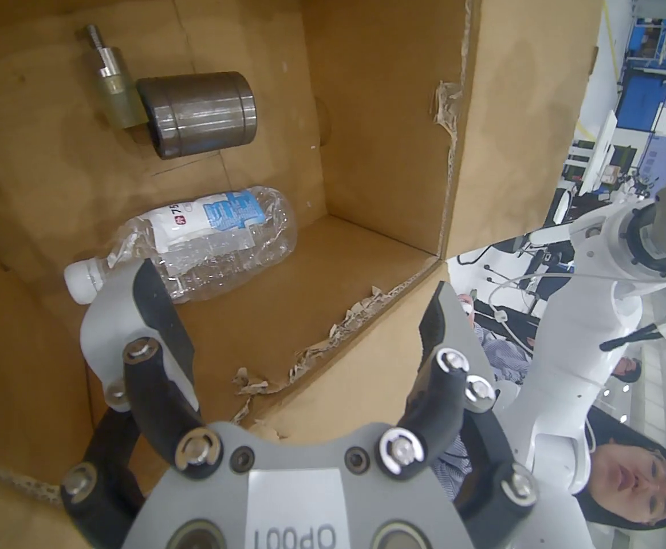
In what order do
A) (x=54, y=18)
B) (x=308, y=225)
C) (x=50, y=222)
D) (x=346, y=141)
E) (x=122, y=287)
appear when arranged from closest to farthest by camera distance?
(x=122, y=287) → (x=54, y=18) → (x=50, y=222) → (x=346, y=141) → (x=308, y=225)

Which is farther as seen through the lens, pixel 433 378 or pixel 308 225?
pixel 308 225

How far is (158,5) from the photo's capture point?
0.162 m

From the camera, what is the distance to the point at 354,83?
235mm

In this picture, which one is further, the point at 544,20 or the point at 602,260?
the point at 602,260

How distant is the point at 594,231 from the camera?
1.035ft

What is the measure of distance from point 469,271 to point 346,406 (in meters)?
3.181

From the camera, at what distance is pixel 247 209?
9.23 inches

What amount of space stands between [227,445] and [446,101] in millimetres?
230

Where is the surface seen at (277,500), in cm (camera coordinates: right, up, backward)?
(-1.1, -4.4, -5.2)

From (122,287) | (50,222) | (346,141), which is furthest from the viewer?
(346,141)

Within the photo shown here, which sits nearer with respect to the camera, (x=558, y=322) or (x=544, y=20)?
(x=544, y=20)

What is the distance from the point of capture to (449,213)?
0.771 ft

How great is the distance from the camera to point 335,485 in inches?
2.19

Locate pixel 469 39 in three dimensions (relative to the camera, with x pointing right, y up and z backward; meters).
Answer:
(0.085, 0.145, -0.164)

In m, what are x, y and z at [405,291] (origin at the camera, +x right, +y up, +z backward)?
(0.061, -0.014, -0.236)

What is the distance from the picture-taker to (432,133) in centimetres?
20.9

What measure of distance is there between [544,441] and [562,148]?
1.275 ft

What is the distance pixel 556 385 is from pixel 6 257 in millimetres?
575

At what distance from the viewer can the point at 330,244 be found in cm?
29.8

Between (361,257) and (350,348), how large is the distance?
0.340 ft

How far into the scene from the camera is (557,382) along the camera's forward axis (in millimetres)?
363

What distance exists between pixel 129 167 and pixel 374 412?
27.3cm
